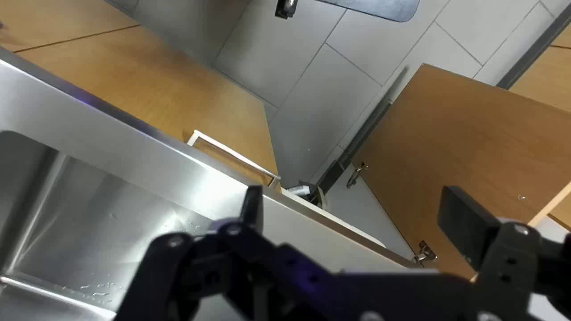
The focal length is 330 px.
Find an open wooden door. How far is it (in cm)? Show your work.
Location: (468, 147)
Endpoints: (407, 242), (517, 94)
Size in pixels = √((517 - 407)² + (242 - 94)²) = 184 px
Physical size ≈ 47.7 cm
Depth = focal length × physical size / size in pixels = 330 × 47.7 / 184 = 85.5 cm
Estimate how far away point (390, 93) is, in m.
1.359
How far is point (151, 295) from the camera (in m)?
0.085
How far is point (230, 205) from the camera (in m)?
0.475
